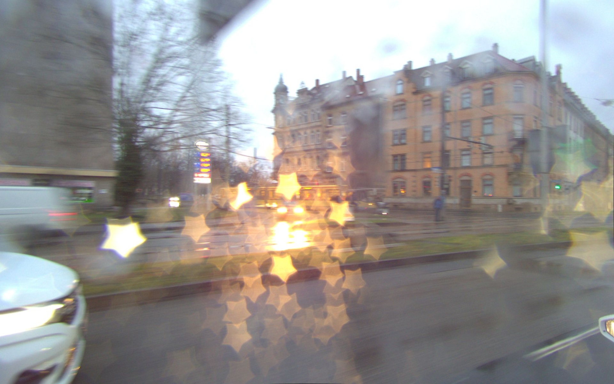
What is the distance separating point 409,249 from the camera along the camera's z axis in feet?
23.6

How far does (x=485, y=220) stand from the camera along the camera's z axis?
36.8 meters

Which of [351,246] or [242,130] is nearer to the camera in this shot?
[351,246]

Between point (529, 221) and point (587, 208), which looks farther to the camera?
point (587, 208)

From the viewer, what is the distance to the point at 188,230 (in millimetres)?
5581

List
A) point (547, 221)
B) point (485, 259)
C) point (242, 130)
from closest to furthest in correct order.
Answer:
point (485, 259)
point (547, 221)
point (242, 130)

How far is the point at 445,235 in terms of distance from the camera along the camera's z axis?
9755 mm

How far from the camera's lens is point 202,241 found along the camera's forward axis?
5.74 m

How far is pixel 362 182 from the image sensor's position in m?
7.82

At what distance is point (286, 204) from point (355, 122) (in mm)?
17187

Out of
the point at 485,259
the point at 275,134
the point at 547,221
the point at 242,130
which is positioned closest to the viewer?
the point at 485,259

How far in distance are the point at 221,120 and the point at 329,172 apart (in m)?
31.7

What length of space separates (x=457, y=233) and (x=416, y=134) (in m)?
34.4

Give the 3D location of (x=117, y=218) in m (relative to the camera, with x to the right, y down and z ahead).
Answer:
(-11.00, 1.33, 18.07)

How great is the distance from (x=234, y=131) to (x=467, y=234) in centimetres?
1538

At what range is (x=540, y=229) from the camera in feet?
36.7

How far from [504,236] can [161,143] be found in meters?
21.4

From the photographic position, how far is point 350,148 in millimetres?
8253

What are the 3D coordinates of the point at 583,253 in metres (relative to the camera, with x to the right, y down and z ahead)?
(6.81, 1.41, 7.82)

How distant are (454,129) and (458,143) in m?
1.78

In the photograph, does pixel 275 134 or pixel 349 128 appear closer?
pixel 349 128

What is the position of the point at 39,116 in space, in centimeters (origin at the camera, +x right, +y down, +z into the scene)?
(-2728, -755, 3183)

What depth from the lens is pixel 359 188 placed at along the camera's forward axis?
7.86 meters
